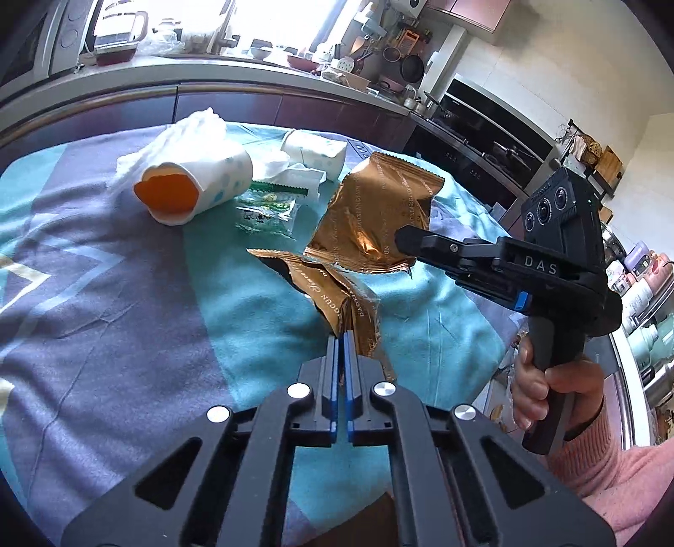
Operator: Depth order question: does point (x=343, y=220) come after point (x=367, y=471) going away from the camera?
Robot: yes
Operator: From where this photo was taken, how far away is point (x=484, y=169)?
Robot: Maybe 125.4 cm.
Operator: How far is point (x=497, y=314) from where the picture was taken?
Robot: Close to 27.1 cm.
